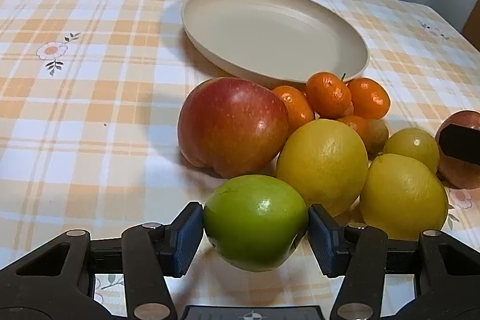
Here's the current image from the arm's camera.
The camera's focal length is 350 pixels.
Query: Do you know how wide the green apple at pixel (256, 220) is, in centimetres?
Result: ~4.1cm
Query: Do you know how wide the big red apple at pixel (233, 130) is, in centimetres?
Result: ~6.4cm
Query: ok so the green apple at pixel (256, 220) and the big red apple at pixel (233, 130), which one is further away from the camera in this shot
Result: the big red apple
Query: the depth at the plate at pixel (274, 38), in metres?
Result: ~0.360m
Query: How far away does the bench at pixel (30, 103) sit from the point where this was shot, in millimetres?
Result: ~230mm
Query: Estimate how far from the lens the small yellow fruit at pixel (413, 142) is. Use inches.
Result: ~9.0in
